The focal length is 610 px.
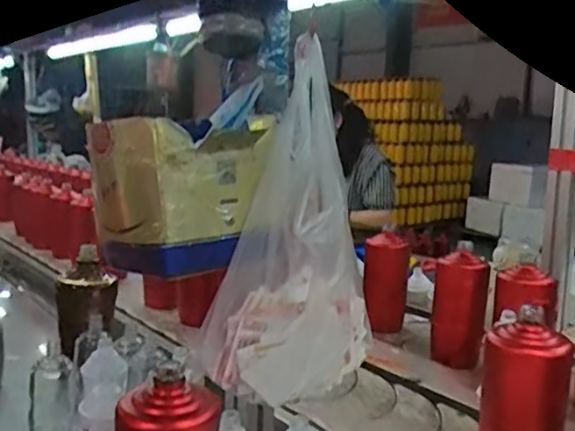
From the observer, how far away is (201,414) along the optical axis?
0.489 m

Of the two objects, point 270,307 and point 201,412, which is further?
point 270,307

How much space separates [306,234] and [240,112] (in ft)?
0.401

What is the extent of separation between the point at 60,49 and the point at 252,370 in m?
2.454

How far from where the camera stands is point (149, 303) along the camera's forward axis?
120.0 centimetres

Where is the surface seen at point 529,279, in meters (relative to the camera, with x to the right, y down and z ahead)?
(0.349, 0.093, 0.880)

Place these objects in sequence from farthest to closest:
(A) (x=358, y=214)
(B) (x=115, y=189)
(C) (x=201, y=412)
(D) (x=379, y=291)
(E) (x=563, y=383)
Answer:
(A) (x=358, y=214) > (D) (x=379, y=291) > (E) (x=563, y=383) > (B) (x=115, y=189) > (C) (x=201, y=412)

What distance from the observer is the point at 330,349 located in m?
0.583

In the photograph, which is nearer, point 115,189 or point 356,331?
point 115,189

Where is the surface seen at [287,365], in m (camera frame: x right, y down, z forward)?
(0.000, 0.140, 0.569)

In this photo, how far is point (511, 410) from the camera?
62.1cm

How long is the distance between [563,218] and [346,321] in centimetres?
63.2

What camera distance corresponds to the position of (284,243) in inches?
22.26

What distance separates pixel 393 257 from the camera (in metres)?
1.085

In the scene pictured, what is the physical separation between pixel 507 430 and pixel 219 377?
30.5cm

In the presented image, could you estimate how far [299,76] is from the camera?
0.558 metres

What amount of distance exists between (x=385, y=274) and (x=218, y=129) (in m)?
0.624

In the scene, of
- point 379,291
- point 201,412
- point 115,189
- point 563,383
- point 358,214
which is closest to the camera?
point 201,412

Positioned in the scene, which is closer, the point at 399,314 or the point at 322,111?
the point at 322,111

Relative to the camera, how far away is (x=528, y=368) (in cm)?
60.8

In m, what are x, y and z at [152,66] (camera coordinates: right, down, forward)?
(-0.482, -0.532, 2.172)

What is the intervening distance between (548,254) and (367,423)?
51.0 centimetres

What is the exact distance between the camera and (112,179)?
21.22 inches
